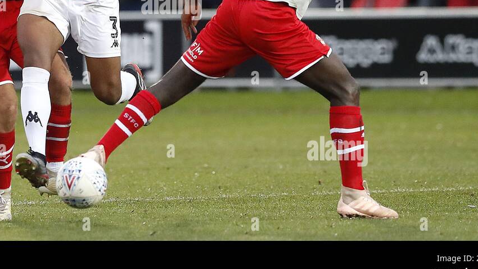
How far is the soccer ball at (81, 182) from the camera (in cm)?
614.5
